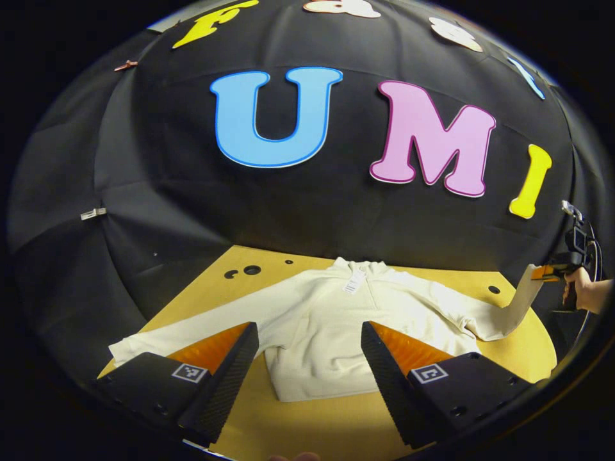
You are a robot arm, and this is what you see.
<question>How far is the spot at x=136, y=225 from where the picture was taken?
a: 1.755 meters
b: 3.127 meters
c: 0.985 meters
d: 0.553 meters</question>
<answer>d: 0.553 meters</answer>
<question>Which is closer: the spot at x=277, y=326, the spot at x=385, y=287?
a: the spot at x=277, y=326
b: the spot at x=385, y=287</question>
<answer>a: the spot at x=277, y=326</answer>
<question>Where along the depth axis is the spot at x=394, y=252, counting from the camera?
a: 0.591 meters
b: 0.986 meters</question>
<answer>a: 0.591 meters</answer>
